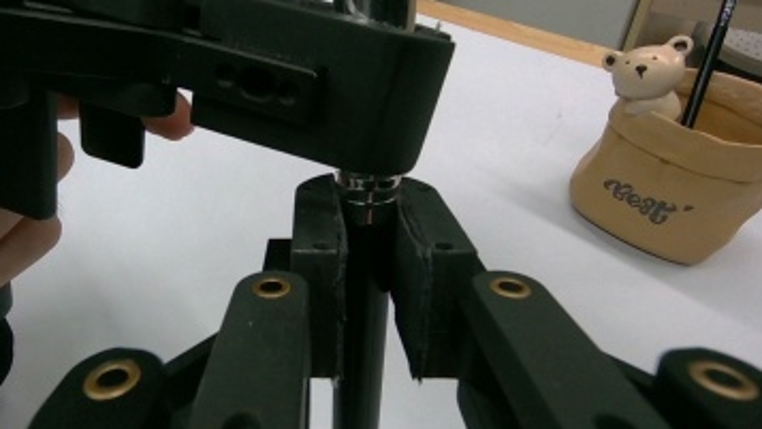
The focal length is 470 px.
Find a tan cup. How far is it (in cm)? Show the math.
Position in the image: (673, 182)
Opposite edges: (635, 243), (735, 77)
Span in pixels = √((735 − 635)² + (243 − 77)²) = 194 px
Real span ≈ 9.8 cm
Distance = focal length × real span / span in pixels = 470 × 9.8 / 194 = 23.7 cm
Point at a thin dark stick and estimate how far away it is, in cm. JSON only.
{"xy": [690, 109], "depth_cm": 23.9}
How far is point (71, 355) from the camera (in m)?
0.22
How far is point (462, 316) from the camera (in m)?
0.08
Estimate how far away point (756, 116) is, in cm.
23.2
